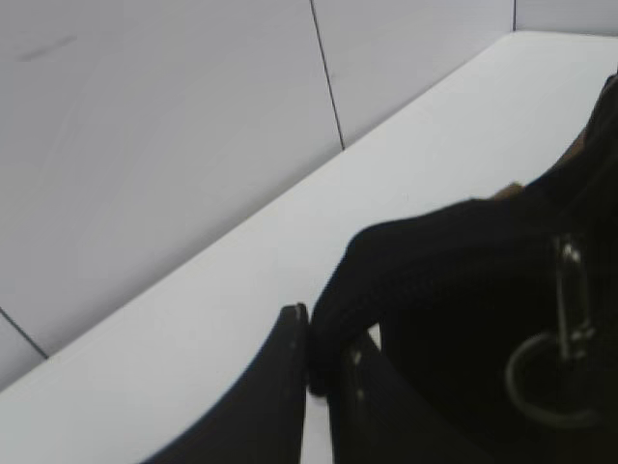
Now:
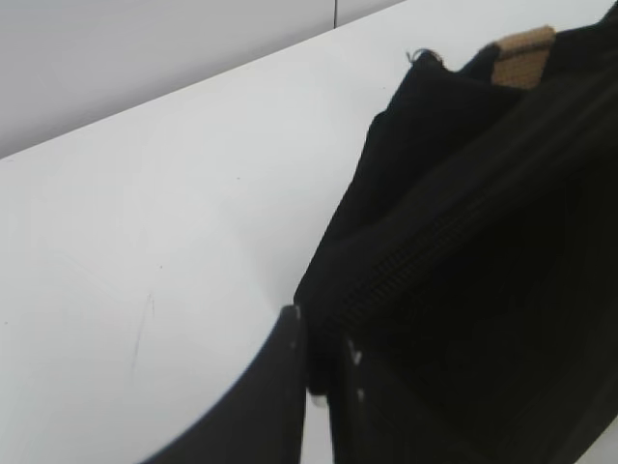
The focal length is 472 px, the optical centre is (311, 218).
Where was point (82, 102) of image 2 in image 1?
[107, 279]
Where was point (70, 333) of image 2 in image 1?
out of view
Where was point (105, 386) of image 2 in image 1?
out of view
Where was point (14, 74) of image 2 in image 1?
[38, 273]
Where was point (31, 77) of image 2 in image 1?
[55, 271]
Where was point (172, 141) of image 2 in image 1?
[200, 299]
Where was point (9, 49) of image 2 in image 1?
[31, 251]
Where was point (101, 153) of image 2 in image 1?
[133, 329]
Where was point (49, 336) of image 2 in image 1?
out of view
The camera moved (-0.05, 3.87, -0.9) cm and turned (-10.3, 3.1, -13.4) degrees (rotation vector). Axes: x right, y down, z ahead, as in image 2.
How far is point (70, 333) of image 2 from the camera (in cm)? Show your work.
Match in image 1: out of view, so can't triangulate
Depth by eye ≈ 30.7 cm
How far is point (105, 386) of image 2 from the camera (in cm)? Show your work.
Match in image 1: out of view, so can't triangulate
Depth by eye ≈ 28.6 cm
